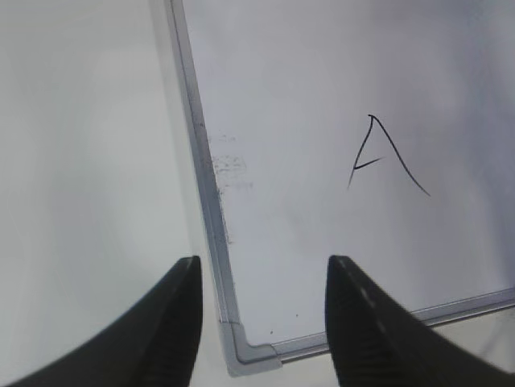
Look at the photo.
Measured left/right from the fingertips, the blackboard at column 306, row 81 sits 4.3cm to the right.
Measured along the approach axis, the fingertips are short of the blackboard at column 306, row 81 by 30.3cm.
